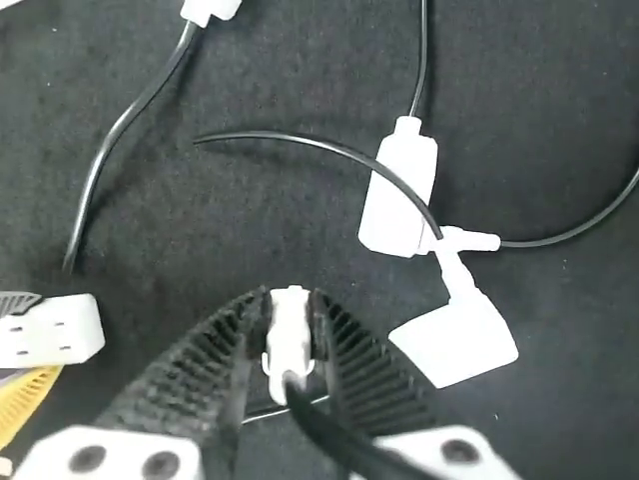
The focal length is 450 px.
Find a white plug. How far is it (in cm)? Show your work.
Position in the image: (58, 332)
Edge pixels: (47, 299), (53, 364)
Size in the image = √((53 − 47)² + (364 − 299)²) = 65 px
Real size ≈ 3.1 cm
Distance = focal length × real size ÷ size in the image = 450 × 3.1 ÷ 65 = 21.5 cm
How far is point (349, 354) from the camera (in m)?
0.103
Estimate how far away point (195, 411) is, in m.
0.084
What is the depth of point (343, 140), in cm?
20.5
